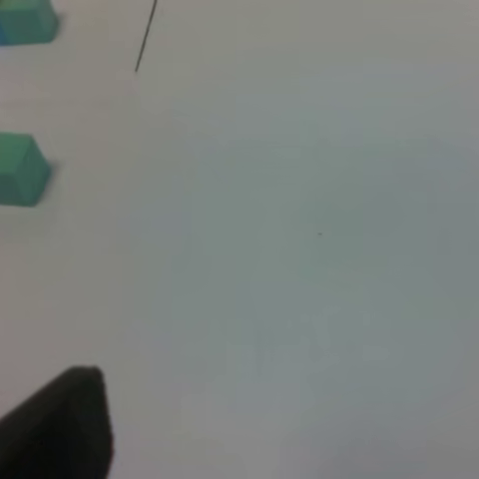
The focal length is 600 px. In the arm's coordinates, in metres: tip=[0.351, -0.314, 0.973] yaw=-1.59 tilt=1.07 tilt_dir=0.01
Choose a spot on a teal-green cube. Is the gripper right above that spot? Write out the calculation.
Teal-green cube: pixel (14, 169)
Where the gripper would land: below the image
Error right in the image ≈ -0.217 m
Error up in the image ≈ 0.268 m
Image right, in the arm's axes = (cos(yaw), sin(yaw)) = (cos(-1.59), sin(-1.59)) = (-0.019, -1.000)
Image up, in the arm's axes = (-sin(yaw), cos(yaw)) = (1.000, -0.019)
Move = error right × image right + error up × image up = -0.217 × (-0.019, -1.000) + 0.268 × (1.000, -0.019) = (0.272, 0.212) m
Target = tip + move = (0.351, -0.314) + (0.272, 0.212) = (0.623, -0.102) m
Length of the move = √(0.272² + 0.212²) = 0.345 m
Lined up (within 0.02 m)? 0.345 ≥ 0.02, so no
